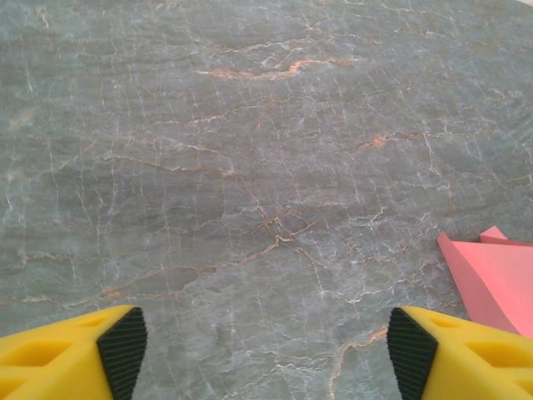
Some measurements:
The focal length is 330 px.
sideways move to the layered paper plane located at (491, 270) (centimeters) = right by 18.3
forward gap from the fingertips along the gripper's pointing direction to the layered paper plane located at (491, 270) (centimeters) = 14.6
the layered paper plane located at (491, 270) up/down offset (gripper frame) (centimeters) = down by 9.4
